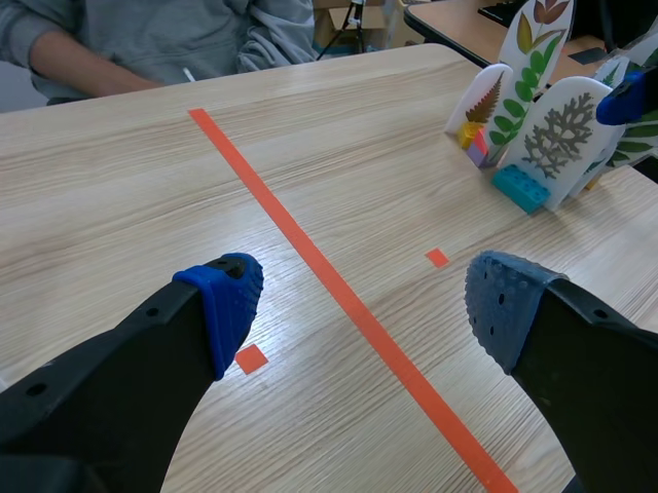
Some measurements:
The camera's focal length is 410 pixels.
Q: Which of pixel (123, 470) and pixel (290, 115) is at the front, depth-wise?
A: pixel (123, 470)
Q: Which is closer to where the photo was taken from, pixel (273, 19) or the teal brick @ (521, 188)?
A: the teal brick @ (521, 188)
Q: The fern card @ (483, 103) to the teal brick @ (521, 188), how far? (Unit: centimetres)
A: 12.6 cm
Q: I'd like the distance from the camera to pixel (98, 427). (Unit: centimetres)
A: 6.8 cm
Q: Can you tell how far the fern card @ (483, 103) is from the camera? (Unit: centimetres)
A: 52.6 cm
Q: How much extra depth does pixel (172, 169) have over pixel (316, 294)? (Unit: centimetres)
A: 6.6 cm
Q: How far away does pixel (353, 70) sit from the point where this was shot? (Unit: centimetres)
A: 65.5 cm
